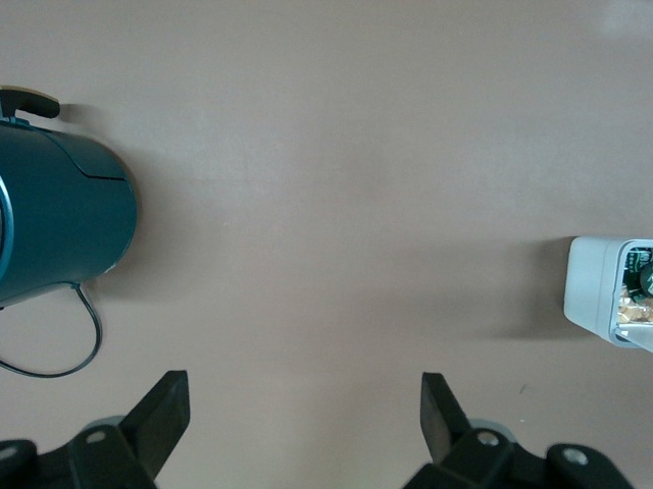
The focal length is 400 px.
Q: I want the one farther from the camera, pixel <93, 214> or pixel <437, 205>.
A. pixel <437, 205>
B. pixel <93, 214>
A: A
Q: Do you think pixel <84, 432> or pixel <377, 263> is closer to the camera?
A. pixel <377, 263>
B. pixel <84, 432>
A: B
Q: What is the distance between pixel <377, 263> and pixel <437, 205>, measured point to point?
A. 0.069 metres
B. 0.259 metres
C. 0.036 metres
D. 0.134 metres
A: D
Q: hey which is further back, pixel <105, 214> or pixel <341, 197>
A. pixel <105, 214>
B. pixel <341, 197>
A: B
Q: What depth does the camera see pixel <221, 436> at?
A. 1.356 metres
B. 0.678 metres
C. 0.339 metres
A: B
